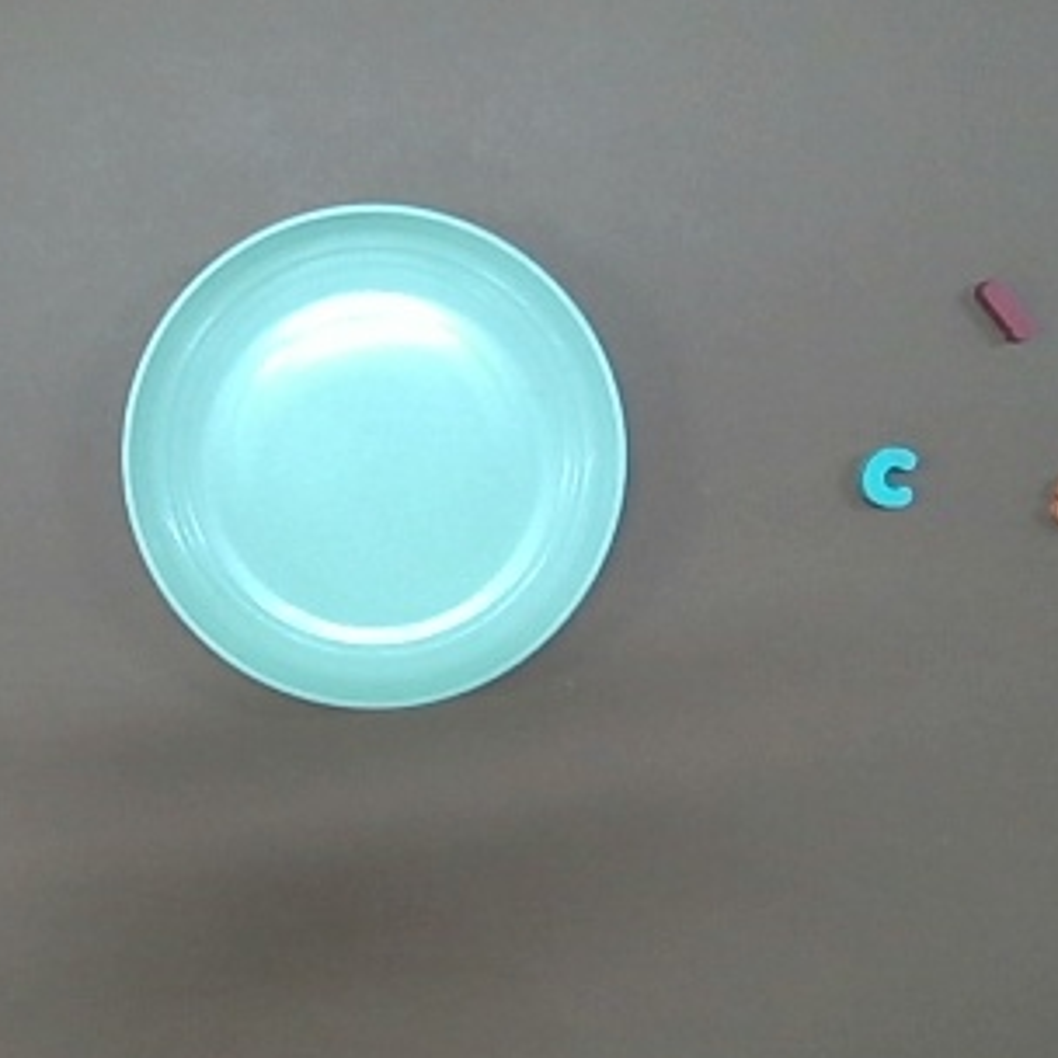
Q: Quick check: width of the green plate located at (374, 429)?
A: Close to 19.7 centimeters.
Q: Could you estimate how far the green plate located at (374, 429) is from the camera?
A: Looks like 54.8 centimeters.
